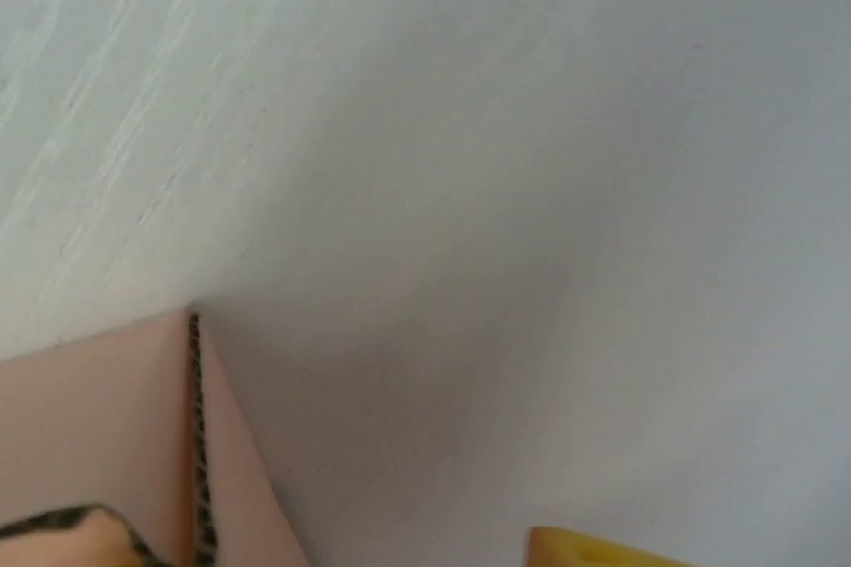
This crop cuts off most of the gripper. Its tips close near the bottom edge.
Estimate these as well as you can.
wrist image vertical delta from the tool axis to the paper box at <36, 425> = up by 4.1cm
sideways offset of the paper box at <36, 425> from fingertips = left by 3.4cm
